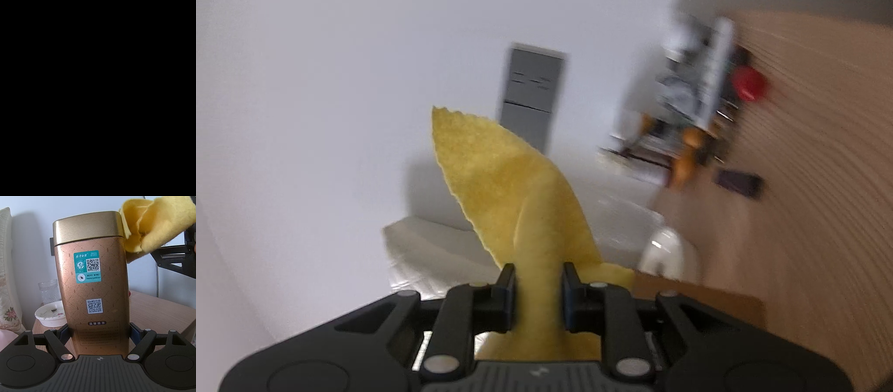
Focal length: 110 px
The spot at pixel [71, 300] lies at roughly 104 mm from the camera.
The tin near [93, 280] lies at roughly 98 mm from the camera.
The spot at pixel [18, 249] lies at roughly 669 mm from the camera.
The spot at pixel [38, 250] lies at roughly 723 mm from the camera.
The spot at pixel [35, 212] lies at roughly 637 mm from the camera.
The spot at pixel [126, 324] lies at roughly 108 mm from the camera.
